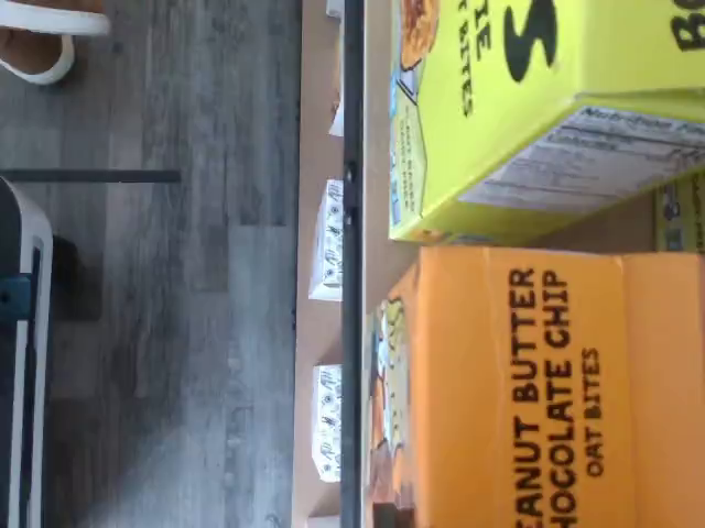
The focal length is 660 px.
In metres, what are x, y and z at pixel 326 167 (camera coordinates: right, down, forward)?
(-0.050, -0.153, 0.934)

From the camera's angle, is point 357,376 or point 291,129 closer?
point 357,376

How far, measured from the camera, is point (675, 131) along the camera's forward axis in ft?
0.44

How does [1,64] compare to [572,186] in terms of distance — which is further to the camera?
[1,64]

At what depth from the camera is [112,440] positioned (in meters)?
0.92

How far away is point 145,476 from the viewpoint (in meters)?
0.92

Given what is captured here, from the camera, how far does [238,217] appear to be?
0.99m

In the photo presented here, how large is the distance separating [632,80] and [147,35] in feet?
3.34

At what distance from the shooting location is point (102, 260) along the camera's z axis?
952mm

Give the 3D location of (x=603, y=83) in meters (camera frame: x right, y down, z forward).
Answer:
(0.044, -0.035, 0.122)

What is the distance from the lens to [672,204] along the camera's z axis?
0.897 feet

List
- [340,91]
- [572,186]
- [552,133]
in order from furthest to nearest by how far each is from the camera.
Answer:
[340,91]
[572,186]
[552,133]

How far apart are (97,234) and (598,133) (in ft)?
3.03

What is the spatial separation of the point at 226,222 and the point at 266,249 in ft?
0.23

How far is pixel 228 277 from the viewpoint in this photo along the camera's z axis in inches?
38.27

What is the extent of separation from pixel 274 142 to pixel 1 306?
1.673 ft

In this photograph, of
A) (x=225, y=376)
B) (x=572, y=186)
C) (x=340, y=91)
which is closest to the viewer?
(x=572, y=186)

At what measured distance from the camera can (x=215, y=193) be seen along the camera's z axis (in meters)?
0.99

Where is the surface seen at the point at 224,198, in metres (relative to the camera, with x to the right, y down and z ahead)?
(-0.205, -0.115, 0.987)

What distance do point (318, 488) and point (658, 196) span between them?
2.262 ft

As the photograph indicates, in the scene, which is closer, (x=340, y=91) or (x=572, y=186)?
(x=572, y=186)

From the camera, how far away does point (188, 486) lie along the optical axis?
3.023ft

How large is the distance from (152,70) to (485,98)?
942 mm
